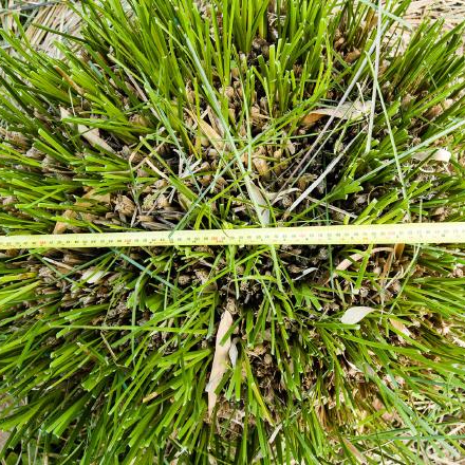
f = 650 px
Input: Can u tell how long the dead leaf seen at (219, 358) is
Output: 122 mm
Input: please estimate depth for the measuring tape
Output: 722 mm
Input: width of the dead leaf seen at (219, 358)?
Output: 16 mm
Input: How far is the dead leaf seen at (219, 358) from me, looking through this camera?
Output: 738 mm
